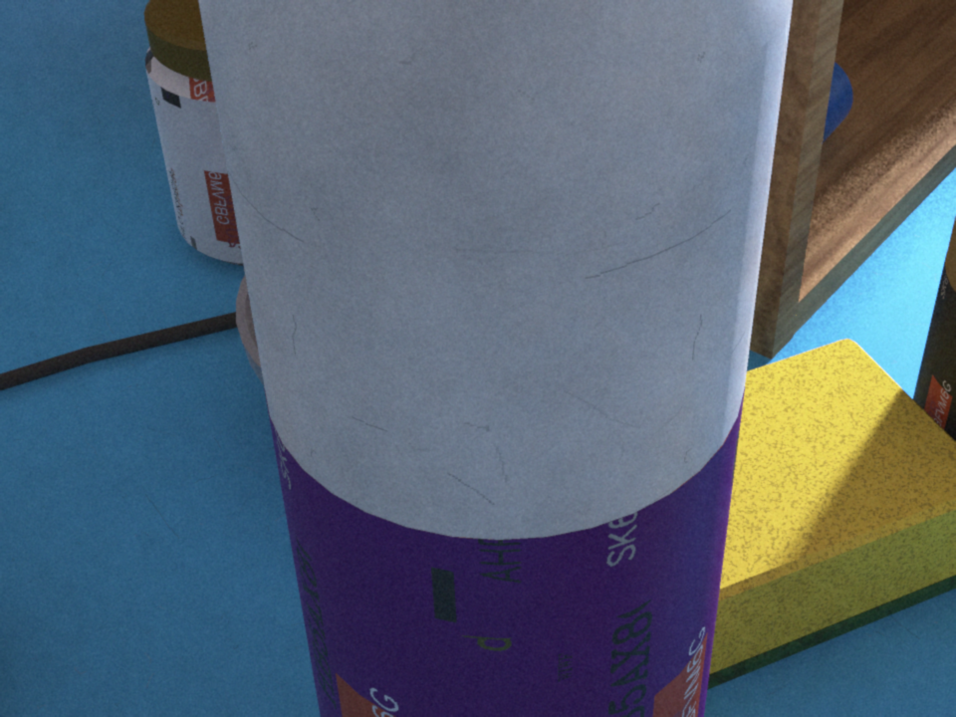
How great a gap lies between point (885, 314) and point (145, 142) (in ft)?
1.025

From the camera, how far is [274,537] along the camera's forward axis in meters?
0.443

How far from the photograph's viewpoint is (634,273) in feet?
0.667

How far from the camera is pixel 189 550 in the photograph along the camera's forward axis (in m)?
0.440

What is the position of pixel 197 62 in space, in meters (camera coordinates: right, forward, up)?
(-0.094, 0.487, 0.100)

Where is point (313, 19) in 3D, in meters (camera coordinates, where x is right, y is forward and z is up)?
(-0.021, 0.187, 0.044)

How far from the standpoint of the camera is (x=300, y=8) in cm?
18.8

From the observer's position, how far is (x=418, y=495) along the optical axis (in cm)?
23.0

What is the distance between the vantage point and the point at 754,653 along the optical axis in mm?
394

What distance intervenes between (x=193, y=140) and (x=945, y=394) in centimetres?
26.6

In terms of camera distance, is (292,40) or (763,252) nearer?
(292,40)

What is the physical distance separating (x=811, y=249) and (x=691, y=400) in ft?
1.006

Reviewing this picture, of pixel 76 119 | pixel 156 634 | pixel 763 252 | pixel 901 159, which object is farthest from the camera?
pixel 76 119

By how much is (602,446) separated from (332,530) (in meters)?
0.054

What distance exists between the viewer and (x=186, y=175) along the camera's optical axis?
52.1 centimetres

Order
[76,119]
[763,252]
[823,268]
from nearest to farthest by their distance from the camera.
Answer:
[763,252] → [823,268] → [76,119]

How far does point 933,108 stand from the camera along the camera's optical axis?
0.589 metres

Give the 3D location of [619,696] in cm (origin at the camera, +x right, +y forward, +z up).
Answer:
(2.6, 27.0, -6.3)

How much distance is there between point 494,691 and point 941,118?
404 mm

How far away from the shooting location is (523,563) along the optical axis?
0.780ft

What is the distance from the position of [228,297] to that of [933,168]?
0.274 m

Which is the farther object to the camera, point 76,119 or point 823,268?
point 76,119
